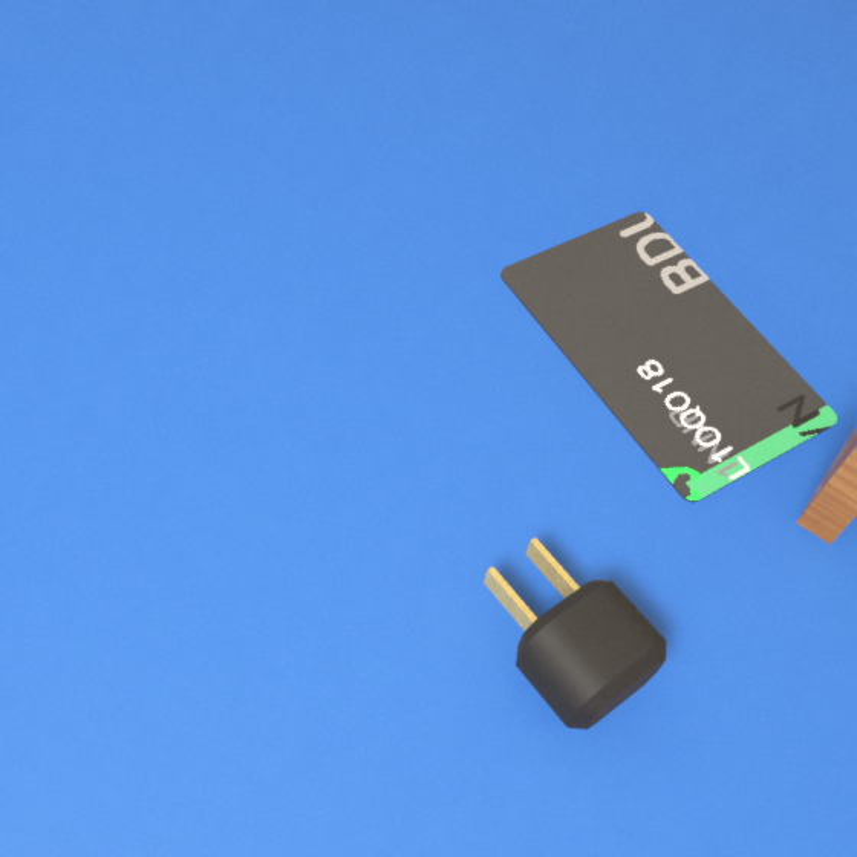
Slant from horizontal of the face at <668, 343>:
0°
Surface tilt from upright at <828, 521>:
0°
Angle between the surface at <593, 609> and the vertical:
90°
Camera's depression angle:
56°
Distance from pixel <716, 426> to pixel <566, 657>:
4 inches
